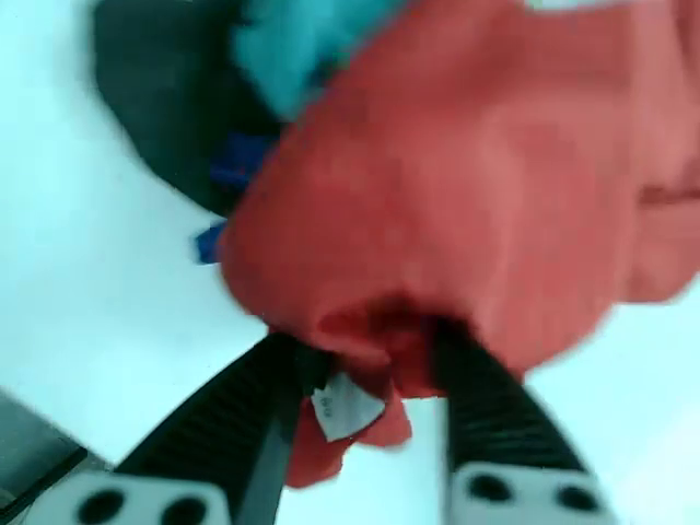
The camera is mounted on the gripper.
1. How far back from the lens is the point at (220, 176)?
Around 20.7 cm.
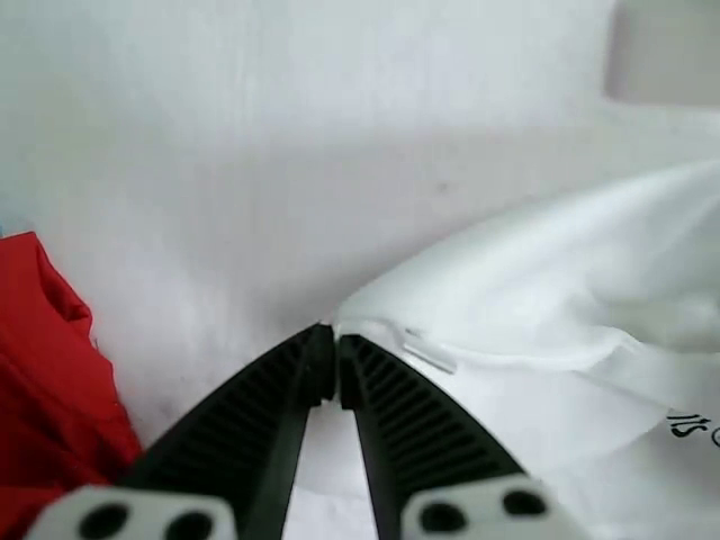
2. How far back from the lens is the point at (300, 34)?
Around 19.1 cm.
